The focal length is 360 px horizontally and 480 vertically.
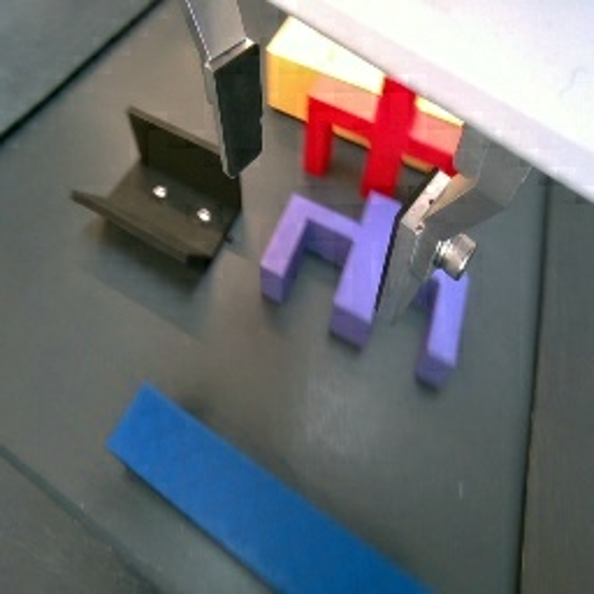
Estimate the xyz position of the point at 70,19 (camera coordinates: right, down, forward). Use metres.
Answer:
(-0.270, -0.255, 0.440)

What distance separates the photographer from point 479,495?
0.250 m

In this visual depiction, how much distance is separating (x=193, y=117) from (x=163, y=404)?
0.906 feet

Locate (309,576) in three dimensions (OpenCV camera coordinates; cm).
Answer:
(1.0, 11.4, 19.4)

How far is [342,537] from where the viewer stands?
0.667 ft

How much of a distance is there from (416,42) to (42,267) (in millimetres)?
351

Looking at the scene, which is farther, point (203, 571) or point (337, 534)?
point (203, 571)

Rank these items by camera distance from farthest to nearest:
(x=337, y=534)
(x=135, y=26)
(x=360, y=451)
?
(x=135, y=26), (x=360, y=451), (x=337, y=534)

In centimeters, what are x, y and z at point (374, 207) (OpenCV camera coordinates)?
(7.5, -5.9, 32.0)

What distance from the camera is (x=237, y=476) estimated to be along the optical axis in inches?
8.46

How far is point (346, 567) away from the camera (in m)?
0.197

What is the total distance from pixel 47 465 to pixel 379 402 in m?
0.240

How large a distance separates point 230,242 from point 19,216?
20.5 centimetres

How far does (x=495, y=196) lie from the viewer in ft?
0.291

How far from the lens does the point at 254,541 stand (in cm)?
20.1

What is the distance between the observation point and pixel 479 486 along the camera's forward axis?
0.253 m

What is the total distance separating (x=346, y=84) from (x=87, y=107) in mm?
300

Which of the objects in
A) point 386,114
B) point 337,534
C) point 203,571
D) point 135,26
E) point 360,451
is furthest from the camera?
point 135,26

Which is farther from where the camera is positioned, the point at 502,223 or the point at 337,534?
the point at 502,223

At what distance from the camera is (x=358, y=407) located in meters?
0.274

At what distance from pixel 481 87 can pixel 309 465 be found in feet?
0.746

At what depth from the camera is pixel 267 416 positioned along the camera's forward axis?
26.9 cm

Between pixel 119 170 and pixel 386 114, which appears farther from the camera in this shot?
pixel 119 170
